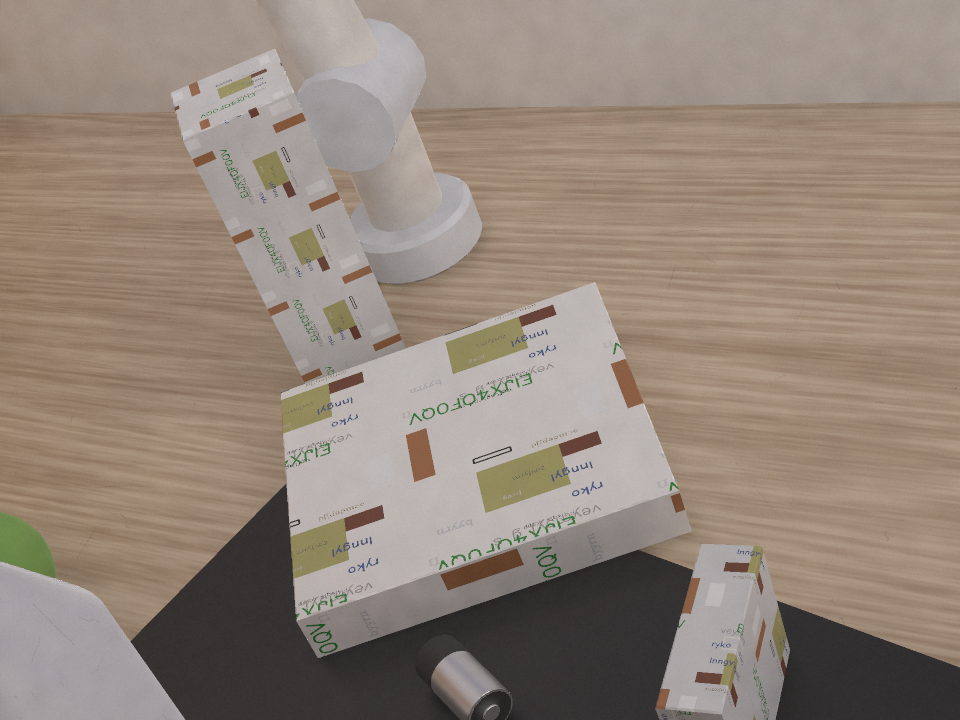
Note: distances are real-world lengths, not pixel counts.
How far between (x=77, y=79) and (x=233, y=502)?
0.661m

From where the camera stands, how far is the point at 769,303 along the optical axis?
0.888 metres

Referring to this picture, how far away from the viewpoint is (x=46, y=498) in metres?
0.962

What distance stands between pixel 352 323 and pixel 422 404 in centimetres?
9.8

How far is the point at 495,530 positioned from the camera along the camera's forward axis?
2.492 ft

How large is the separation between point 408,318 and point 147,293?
0.818 feet

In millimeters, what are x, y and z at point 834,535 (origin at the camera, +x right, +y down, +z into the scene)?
(179, 89, 733)

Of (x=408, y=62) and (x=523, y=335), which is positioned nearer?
(x=523, y=335)

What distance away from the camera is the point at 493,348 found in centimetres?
88.0

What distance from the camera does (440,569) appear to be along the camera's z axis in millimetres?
750

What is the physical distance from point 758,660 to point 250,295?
0.562 metres

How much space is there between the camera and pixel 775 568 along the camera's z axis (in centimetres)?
72.9

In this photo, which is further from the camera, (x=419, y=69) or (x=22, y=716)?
(x=419, y=69)

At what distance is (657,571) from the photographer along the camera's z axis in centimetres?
74.8

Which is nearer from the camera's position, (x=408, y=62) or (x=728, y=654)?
(x=728, y=654)

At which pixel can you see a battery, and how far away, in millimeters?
(462, 681), 698 millimeters

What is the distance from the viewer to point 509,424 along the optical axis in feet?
2.694

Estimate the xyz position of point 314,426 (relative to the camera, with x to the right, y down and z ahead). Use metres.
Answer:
(-0.100, 0.040, 0.875)
